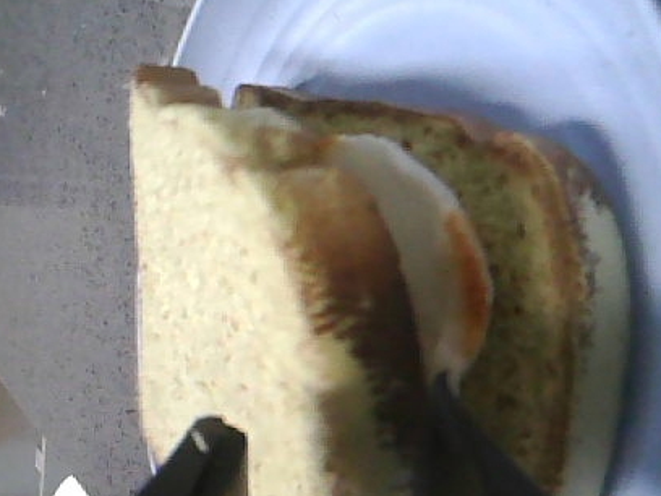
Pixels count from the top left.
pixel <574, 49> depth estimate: 157 mm.
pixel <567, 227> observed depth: 144 mm.
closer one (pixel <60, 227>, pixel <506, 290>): Pixel <506, 290>.
